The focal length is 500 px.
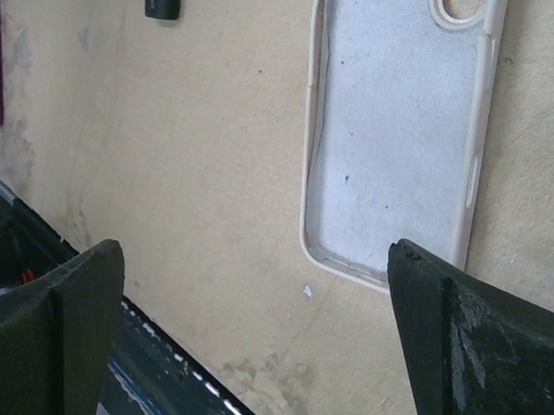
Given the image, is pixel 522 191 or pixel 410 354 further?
pixel 522 191

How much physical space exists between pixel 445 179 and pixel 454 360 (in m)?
0.105

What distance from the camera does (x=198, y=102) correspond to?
283 mm

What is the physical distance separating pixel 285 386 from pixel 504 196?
0.525 ft

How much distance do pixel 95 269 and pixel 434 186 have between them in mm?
133

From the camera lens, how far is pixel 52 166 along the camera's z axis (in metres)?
0.428

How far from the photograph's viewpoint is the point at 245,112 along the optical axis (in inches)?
10.20

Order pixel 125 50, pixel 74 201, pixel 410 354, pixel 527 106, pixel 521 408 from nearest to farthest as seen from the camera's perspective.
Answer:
pixel 521 408 → pixel 410 354 → pixel 527 106 → pixel 125 50 → pixel 74 201

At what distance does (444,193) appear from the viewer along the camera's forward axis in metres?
0.194

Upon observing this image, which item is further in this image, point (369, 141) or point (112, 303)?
point (369, 141)

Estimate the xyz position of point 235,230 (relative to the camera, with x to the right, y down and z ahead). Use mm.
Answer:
(-24, 13, 280)

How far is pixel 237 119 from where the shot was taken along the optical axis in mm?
264

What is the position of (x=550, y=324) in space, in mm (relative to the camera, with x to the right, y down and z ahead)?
(46, 20, 85)

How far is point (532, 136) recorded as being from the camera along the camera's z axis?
0.171m

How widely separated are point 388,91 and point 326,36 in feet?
0.131

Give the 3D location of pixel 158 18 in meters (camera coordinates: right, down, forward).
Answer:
(-0.068, -0.108, 0.278)

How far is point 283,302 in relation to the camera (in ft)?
0.869

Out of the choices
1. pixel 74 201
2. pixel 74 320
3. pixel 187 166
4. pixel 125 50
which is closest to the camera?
pixel 74 320

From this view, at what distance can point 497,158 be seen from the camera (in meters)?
0.180

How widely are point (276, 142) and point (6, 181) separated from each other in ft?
1.268

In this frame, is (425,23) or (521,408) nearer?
(521,408)

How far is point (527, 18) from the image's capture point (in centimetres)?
16.6

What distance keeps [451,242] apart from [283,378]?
13.1 centimetres
